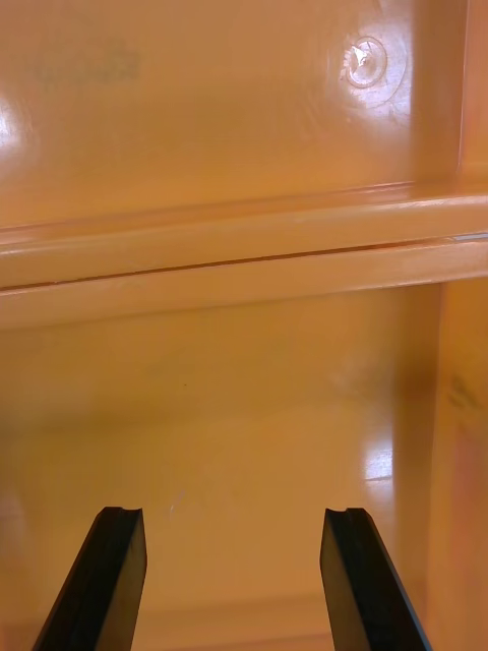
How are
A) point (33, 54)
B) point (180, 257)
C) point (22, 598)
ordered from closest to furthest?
point (180, 257) < point (33, 54) < point (22, 598)

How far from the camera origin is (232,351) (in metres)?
0.22

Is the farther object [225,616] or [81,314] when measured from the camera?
[225,616]

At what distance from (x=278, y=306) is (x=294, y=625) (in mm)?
237

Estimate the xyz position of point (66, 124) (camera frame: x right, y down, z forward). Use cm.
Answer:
(-7.9, -9.4, 18.6)

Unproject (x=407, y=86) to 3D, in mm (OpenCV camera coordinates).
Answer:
(81, -112, 186)

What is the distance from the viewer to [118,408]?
0.23 m

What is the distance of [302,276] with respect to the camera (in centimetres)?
14.7

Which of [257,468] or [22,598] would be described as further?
[22,598]

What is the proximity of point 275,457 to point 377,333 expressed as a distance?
0.315 ft

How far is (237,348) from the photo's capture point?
0.22 metres

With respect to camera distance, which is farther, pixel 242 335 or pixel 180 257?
pixel 242 335

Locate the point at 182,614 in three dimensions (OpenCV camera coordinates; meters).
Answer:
(-0.037, 0.203, 0.278)

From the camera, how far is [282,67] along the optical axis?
0.598 ft

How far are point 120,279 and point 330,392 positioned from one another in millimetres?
142

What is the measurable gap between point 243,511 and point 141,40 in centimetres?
26.2

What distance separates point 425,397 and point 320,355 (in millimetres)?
70

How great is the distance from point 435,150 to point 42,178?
0.632 feet

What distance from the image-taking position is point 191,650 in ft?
0.95

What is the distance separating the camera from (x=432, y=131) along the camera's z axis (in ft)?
0.63

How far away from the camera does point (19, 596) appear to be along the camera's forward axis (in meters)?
0.27

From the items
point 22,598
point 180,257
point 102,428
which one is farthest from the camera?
point 22,598

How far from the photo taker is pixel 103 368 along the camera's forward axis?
0.22m
